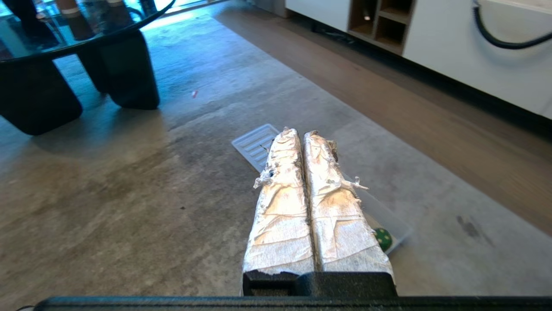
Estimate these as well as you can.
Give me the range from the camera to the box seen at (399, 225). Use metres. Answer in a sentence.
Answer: The depth of the box seen at (399, 225) is 0.75 metres.
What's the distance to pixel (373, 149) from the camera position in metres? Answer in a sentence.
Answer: From where the picture was taken, pixel (373, 149) is about 1.03 metres away.
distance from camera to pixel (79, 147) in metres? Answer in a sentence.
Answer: In this image, the depth of pixel (79, 147) is roughly 1.13 metres.
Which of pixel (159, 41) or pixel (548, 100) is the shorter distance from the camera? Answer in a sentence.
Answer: Between pixel (159, 41) and pixel (548, 100), the one more in the foreground is pixel (548, 100).
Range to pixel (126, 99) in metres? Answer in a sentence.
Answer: Along the camera's viewing axis, pixel (126, 99) is 1.27 metres out.
